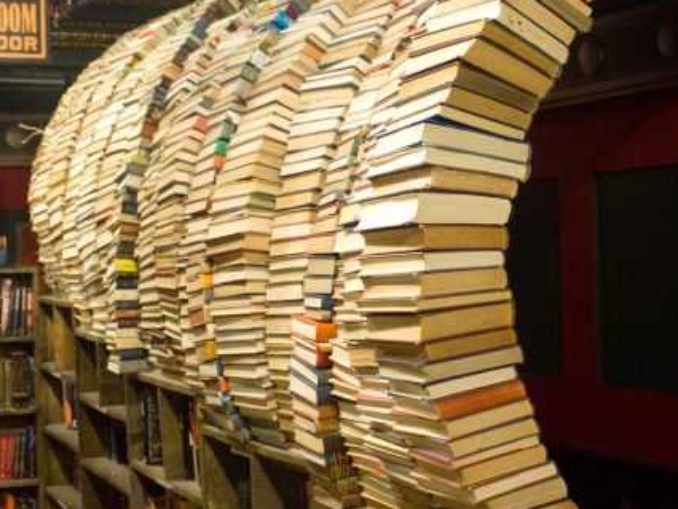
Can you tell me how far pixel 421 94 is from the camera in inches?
114

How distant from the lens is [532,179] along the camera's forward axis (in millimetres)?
5859

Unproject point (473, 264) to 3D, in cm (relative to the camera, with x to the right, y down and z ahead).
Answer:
(29, 2, 286)

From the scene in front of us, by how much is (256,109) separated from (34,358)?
185 inches

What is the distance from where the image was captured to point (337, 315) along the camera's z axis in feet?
10.7

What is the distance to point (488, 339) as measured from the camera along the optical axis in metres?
2.89

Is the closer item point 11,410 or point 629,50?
point 629,50

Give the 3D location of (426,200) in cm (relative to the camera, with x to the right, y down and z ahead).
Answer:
(18, -11, 279)

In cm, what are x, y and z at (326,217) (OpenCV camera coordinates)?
(-3, -10, 351)

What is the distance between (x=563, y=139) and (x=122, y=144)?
1849 millimetres

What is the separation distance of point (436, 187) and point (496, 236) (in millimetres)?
190

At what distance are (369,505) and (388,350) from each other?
72 centimetres

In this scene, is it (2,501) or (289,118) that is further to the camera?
(2,501)

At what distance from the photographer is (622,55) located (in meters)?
5.09

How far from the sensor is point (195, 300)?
14.3 ft

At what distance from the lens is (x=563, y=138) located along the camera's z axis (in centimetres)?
564

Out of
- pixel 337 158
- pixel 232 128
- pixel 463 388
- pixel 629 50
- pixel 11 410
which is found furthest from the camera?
pixel 11 410

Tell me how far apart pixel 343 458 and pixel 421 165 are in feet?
3.58

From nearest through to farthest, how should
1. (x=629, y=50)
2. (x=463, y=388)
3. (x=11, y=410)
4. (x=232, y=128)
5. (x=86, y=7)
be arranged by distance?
(x=463, y=388) < (x=232, y=128) < (x=629, y=50) < (x=11, y=410) < (x=86, y=7)

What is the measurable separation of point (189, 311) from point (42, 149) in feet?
11.1

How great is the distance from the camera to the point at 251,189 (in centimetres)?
393

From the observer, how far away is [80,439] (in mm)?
6951
